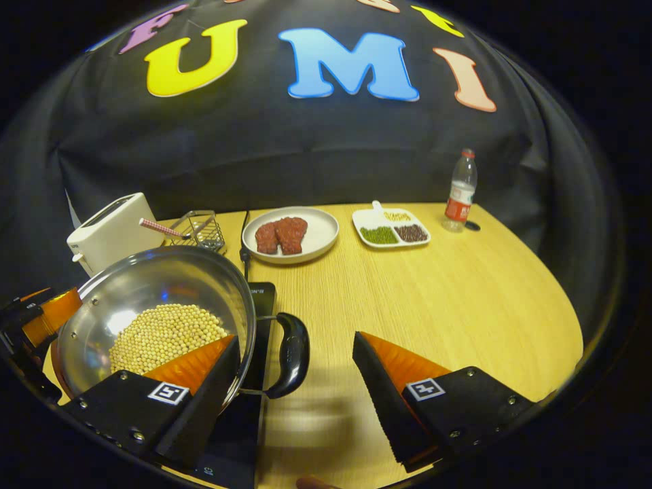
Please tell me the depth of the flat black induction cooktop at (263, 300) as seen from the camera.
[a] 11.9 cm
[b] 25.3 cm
b
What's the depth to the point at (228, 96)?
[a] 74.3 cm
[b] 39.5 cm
b
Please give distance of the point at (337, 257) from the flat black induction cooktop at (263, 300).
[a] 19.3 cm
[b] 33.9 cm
a
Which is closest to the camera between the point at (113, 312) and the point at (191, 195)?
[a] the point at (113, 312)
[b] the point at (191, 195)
a
